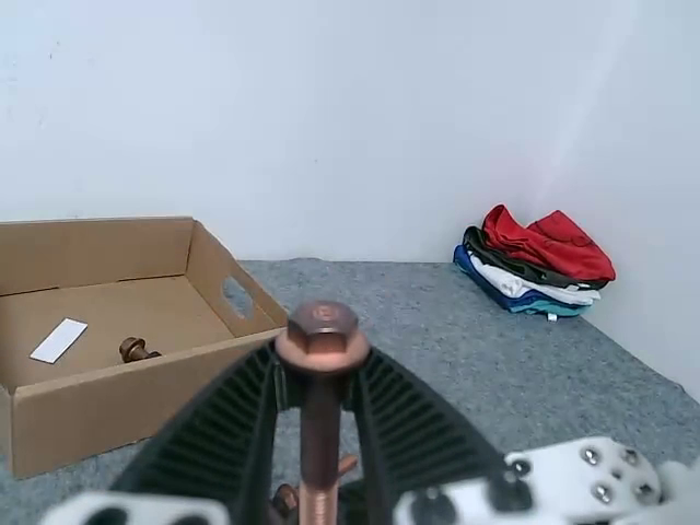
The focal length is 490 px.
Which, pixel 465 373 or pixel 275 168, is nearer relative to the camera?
pixel 465 373

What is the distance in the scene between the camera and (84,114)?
435mm

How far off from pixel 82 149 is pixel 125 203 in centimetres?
6.5

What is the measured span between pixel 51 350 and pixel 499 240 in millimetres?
578

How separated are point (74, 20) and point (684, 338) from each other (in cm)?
74.8

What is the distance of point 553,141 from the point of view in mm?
762

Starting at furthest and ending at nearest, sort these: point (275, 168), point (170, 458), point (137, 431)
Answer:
1. point (275, 168)
2. point (137, 431)
3. point (170, 458)

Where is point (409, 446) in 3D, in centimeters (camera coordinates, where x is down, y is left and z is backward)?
(3.4, -1.1, -9.0)

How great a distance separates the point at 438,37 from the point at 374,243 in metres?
0.268

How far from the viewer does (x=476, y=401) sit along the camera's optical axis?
47.7 cm

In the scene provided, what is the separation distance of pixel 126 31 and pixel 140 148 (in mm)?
102

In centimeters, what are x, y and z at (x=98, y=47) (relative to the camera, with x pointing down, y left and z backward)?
(-18.1, 21.0, -41.6)

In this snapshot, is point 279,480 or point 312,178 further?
point 312,178

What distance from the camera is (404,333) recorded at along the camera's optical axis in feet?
1.795

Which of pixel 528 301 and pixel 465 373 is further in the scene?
pixel 528 301

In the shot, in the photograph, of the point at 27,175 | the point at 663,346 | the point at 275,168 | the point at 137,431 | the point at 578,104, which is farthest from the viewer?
the point at 578,104

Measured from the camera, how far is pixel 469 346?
56.7 centimetres

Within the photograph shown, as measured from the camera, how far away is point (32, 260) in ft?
1.322

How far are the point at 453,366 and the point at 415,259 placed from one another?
25.9 cm

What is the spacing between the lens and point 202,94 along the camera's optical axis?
0.477 metres

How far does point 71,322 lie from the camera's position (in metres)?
0.399

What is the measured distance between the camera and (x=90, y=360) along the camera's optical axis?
14.66 inches

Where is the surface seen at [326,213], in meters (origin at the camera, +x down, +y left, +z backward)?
(-0.062, 0.028, -0.620)
